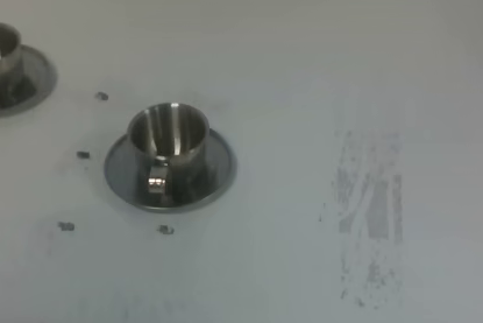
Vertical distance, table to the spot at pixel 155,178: 24 mm.
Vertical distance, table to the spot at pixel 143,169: 25 mm.
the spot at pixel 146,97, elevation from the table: 0 mm.
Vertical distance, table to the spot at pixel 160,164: 36 mm.
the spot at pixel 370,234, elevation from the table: 0 mm.
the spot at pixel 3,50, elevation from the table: 29 mm.
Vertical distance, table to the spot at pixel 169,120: 33 mm.
